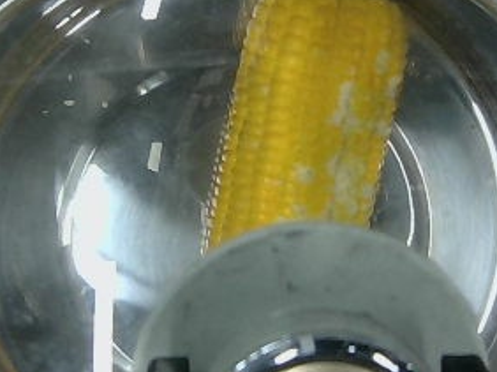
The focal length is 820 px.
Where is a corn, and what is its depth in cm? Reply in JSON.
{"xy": [318, 78], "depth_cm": 23.7}
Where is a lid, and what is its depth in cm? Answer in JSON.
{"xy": [6, 159], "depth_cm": 25.9}
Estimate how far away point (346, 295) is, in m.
0.15
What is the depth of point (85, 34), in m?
0.25
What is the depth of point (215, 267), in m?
0.16
